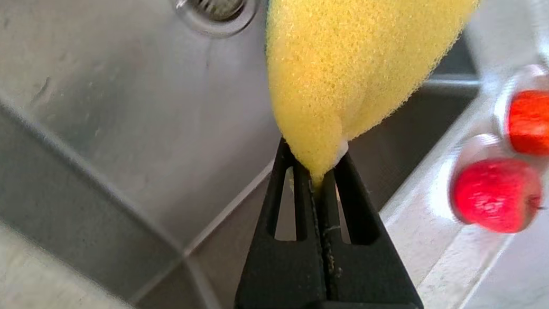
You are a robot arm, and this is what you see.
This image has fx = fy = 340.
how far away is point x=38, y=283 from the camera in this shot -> Roughly 198 mm.
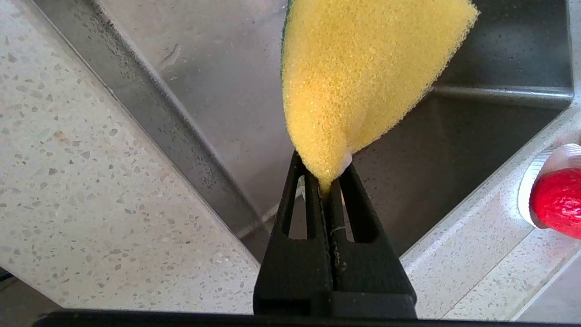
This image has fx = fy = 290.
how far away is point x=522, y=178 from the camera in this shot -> Roughly 317 mm.
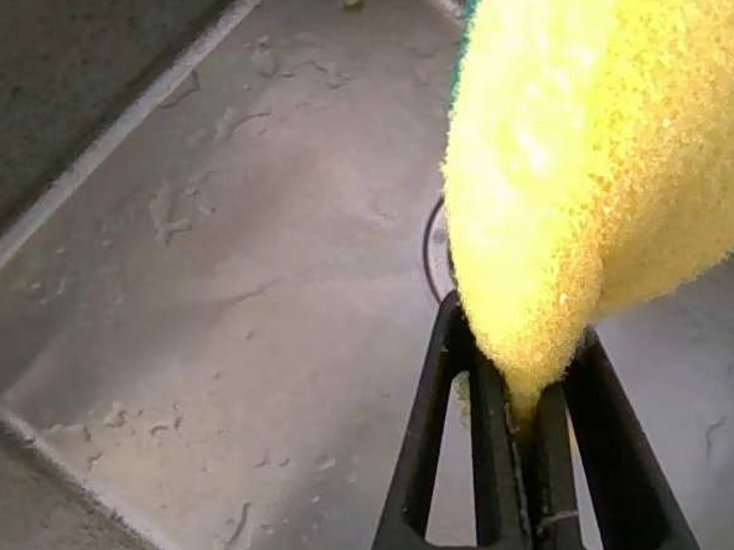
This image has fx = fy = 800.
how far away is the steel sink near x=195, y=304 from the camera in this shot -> Roughly 484 mm.
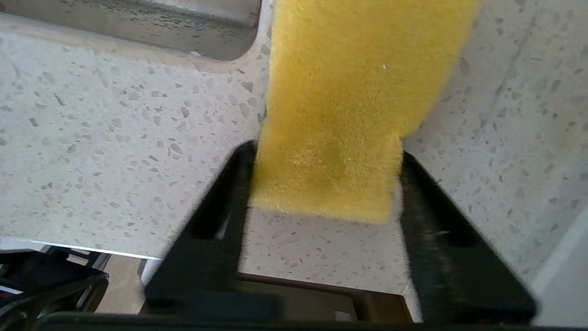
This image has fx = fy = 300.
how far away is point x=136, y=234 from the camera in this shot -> Roughly 142 mm.
